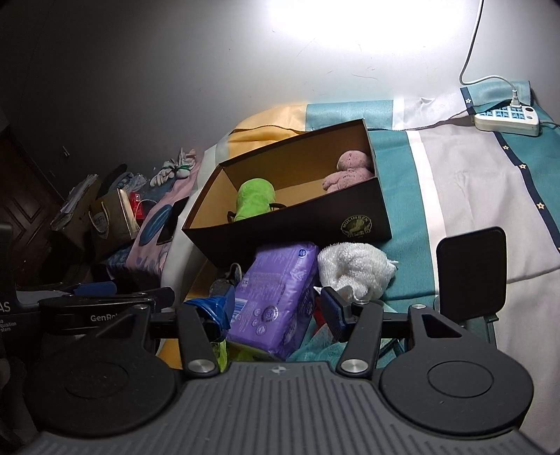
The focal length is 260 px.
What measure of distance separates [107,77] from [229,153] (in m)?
0.708

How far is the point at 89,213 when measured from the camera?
78.9 centimetres

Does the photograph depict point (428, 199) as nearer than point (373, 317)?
No

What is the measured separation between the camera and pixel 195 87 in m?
0.725

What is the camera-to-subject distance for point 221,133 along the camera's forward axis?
837mm

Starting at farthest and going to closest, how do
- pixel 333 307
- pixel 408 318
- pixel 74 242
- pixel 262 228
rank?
pixel 74 242
pixel 262 228
pixel 333 307
pixel 408 318

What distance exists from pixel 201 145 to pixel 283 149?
20.14 inches

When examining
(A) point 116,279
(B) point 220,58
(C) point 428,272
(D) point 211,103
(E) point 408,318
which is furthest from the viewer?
(A) point 116,279

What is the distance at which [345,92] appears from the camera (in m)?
0.611

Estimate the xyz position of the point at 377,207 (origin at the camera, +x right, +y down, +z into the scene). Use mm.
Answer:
(126, -26, 323)

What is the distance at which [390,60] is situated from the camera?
505 millimetres

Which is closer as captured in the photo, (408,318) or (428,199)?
(408,318)

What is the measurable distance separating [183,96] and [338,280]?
0.796 m

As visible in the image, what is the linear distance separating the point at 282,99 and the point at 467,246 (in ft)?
2.138

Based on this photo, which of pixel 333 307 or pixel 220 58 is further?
pixel 220 58

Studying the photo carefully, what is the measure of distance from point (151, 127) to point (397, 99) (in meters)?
0.887

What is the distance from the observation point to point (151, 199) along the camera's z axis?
88.2 centimetres

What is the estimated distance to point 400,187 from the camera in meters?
0.423

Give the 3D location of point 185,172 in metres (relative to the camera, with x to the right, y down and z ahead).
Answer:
(-0.354, -0.205, 0.916)

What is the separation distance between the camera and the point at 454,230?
12.24 inches

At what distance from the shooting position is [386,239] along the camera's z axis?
36.0 centimetres

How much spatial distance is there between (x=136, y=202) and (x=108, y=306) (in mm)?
854

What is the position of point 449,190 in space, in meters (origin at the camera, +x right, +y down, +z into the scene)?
(0.279, -0.061, 0.362)
